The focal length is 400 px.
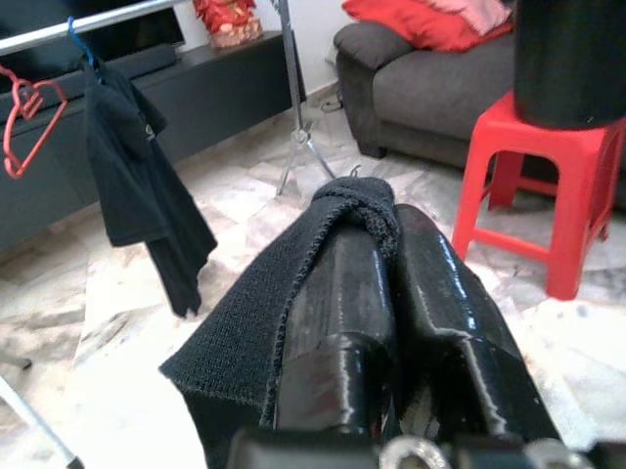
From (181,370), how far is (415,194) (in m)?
1.473

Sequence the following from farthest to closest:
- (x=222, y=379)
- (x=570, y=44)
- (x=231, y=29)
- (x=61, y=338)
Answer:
1. (x=231, y=29)
2. (x=61, y=338)
3. (x=570, y=44)
4. (x=222, y=379)

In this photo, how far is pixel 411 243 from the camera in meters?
0.072

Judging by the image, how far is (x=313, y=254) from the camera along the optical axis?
7.0cm

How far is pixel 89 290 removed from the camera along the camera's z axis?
137.5 cm

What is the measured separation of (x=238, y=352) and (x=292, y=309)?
0.018 m

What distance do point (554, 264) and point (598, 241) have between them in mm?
285

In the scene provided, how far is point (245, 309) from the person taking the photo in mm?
77

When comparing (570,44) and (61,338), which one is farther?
(61,338)

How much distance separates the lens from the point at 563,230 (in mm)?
929

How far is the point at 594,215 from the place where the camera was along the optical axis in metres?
1.011

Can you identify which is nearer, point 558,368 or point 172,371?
point 172,371

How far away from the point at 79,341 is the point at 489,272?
1.234 m

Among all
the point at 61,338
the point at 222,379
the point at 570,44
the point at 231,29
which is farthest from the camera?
the point at 231,29

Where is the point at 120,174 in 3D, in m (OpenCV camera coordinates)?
(-0.380, -0.110, 0.780)

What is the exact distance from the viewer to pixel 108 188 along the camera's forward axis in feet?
2.530

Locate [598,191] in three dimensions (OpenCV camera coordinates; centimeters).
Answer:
(69.5, -9.3, 95.7)

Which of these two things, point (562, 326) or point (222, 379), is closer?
point (222, 379)

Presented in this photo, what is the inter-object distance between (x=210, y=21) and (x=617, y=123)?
5.049 ft

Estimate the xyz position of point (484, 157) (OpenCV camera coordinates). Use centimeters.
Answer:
(42.7, -18.0, 98.0)

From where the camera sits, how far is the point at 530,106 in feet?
2.894

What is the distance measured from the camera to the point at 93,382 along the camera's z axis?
106.3 cm

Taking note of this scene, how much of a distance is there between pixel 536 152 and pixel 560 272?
0.312 metres
